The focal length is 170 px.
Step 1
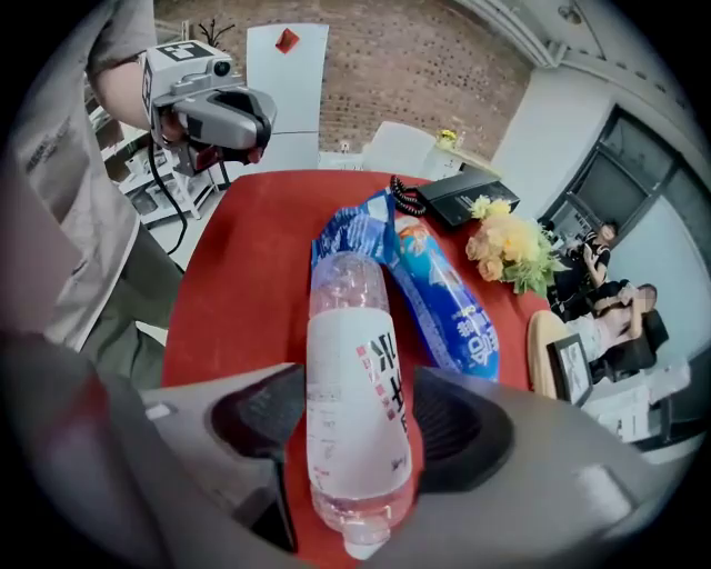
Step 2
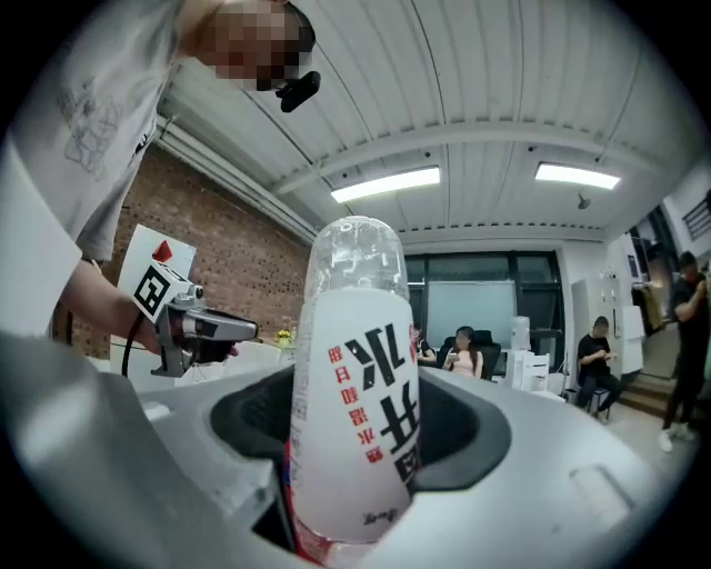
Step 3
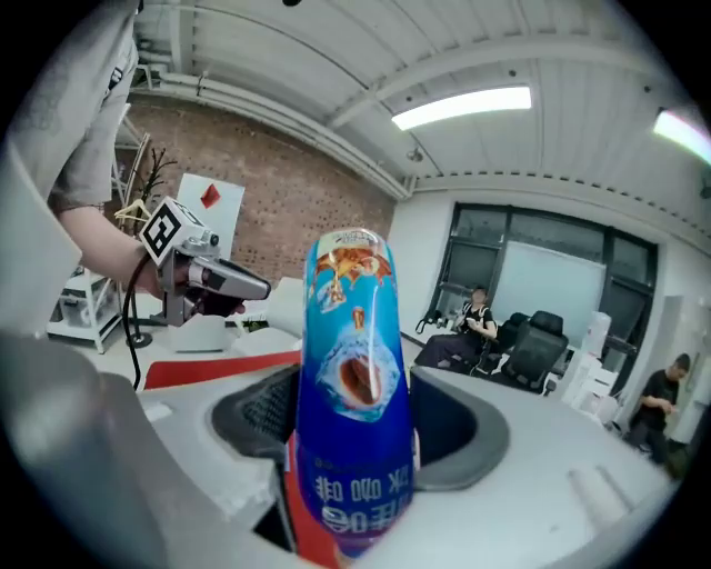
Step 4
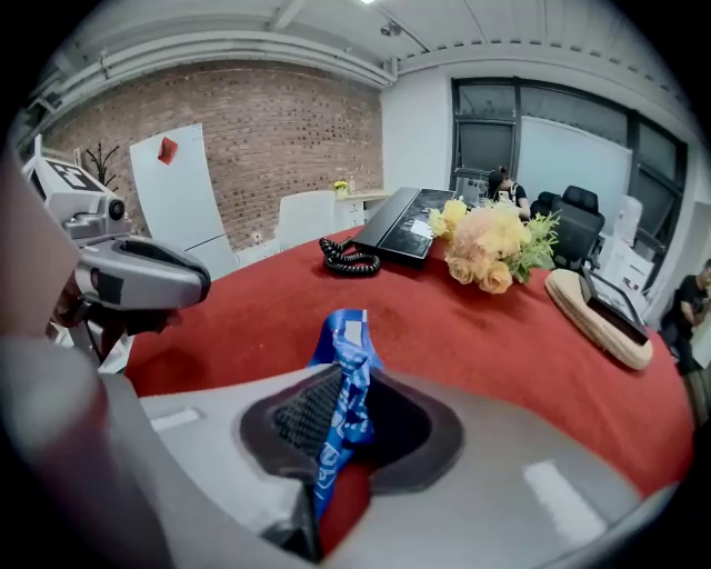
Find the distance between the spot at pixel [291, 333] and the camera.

It's about 150 mm away.

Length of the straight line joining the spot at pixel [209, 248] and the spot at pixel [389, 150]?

About 2975 mm.

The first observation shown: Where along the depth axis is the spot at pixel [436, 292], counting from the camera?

Its depth is about 129 mm.

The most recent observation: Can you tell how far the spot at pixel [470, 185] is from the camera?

Depth: 2129 mm.

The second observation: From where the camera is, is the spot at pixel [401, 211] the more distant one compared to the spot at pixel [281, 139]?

yes

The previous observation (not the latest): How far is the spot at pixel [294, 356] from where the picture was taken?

497 mm, roughly.

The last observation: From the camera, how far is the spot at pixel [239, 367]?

I'd say 117 mm.

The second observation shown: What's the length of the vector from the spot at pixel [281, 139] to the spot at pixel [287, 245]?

roughly 1638 mm

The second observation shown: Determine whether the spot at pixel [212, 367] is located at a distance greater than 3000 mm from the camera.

no

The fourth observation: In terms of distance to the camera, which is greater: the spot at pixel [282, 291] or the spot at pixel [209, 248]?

I'd go with the spot at pixel [209, 248].

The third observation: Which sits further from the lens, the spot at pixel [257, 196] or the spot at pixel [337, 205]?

The spot at pixel [337, 205] lies farther out.

